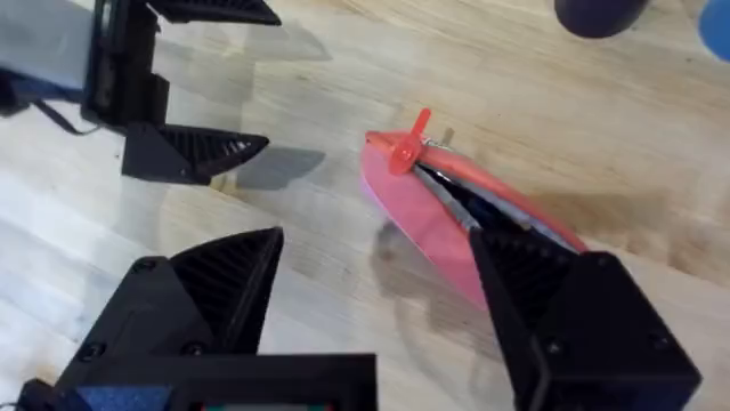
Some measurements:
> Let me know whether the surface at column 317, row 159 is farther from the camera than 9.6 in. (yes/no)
yes
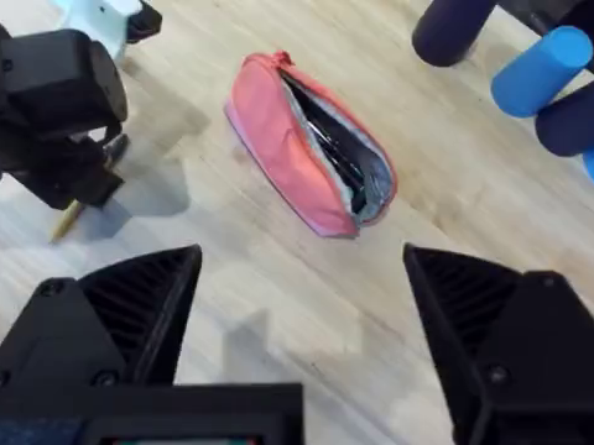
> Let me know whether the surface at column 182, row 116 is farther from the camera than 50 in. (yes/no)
no
